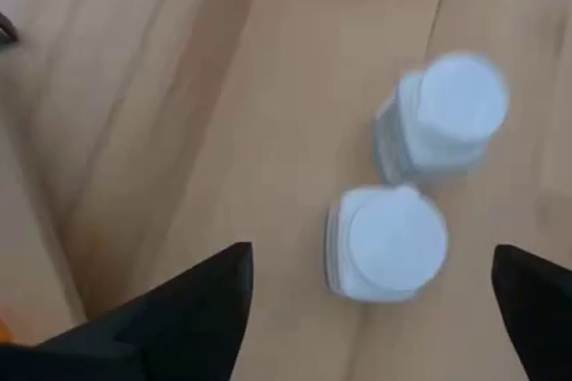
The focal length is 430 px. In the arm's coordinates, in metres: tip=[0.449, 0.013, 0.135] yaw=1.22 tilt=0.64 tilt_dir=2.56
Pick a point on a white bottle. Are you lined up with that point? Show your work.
White bottle: pixel (441, 117)
Spot straight below the gripper: (340, 284)
Gap right in the image ≈ 0.039 m
Gap up in the image ≈ 0.066 m
Image right, in the arm's axes = (cos(yaw), sin(yaw)) = (cos(1.22), sin(1.22)) = (0.344, 0.939)
Image up, in the arm's axes = (-sin(yaw), cos(yaw)) = (-0.939, 0.344)
Move = gap right · image right + gap up · image up = 0.039 · (0.344, 0.939) + 0.066 · (-0.939, 0.344) = (-0.049, 0.059) m
New position = tip + move = (0.449, 0.013) + (-0.049, 0.059) = (0.400, 0.072) m
Distance to move = √((-0.049)² + 0.059²) = 0.077 m
Lined up (within 0.02 m)? 0.077 ≥ 0.02, so no
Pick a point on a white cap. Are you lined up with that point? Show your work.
White cap: pixel (397, 228)
Spot straight below the gripper: (340, 284)
Gap right in the image ≈ 0.019 m
Gap up in the image ≈ 0.020 m
Image right, in the arm's axes = (cos(yaw), sin(yaw)) = (cos(1.22), sin(1.22)) = (0.344, 0.939)
Image up, in the arm's axes = (-sin(yaw), cos(yaw)) = (-0.939, 0.344)
Move = gap right · image right + gap up · image up = 0.019 · (0.344, 0.939) + 0.020 · (-0.939, 0.344) = (-0.012, 0.025) m
New position = tip + move = (0.449, 0.013) + (-0.012, 0.025) = (0.437, 0.038) m
Distance to move = √((-0.012)² + 0.025²) = 0.028 m
Lined up (within 0.02 m)? 0.028 ≥ 0.02, so no
